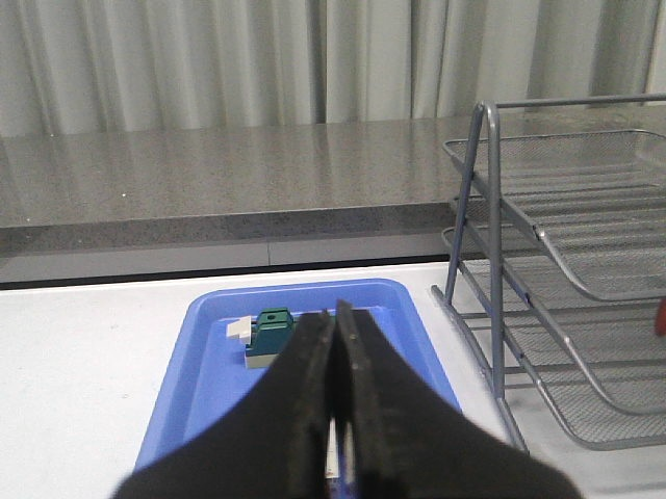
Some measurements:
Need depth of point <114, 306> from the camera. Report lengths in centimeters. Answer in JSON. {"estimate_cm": 68.3}
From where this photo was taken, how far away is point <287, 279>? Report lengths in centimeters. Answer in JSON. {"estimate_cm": 73.7}
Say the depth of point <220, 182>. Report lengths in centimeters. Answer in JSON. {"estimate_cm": 85.5}
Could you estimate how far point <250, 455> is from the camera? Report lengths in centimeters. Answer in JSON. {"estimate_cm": 6.2}
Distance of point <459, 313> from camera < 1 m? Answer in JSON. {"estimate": true}
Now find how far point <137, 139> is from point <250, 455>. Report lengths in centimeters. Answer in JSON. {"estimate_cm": 120.6}
